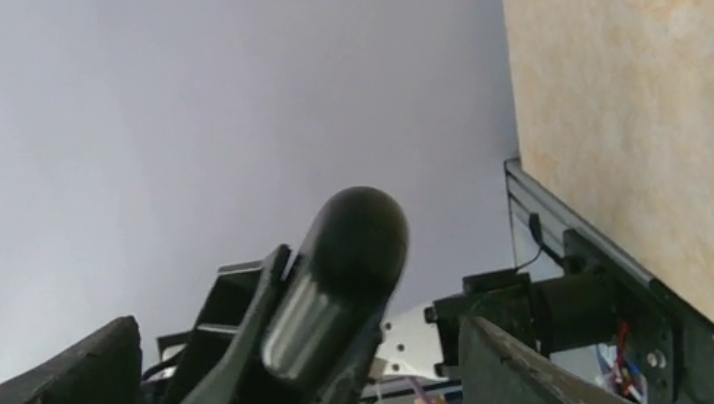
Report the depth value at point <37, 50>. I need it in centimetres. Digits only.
73.3
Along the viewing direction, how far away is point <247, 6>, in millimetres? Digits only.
739
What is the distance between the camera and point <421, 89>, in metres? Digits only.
0.787
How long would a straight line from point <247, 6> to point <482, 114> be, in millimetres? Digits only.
313
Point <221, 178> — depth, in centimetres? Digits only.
79.9
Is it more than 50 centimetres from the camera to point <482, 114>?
yes
